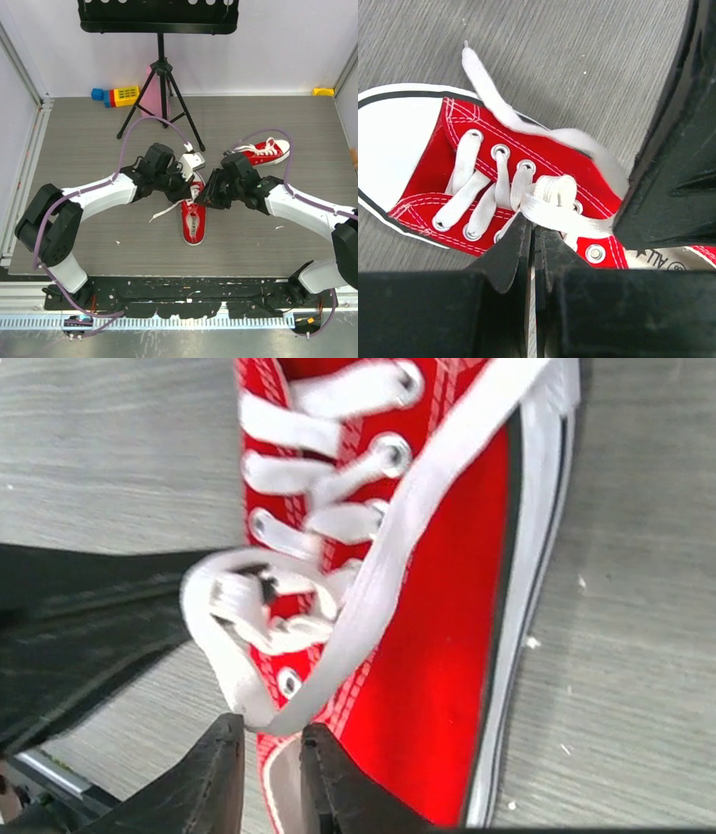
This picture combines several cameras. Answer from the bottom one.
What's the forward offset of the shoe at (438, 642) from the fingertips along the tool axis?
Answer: 27 mm
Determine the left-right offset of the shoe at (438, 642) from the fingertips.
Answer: Right: 45 mm
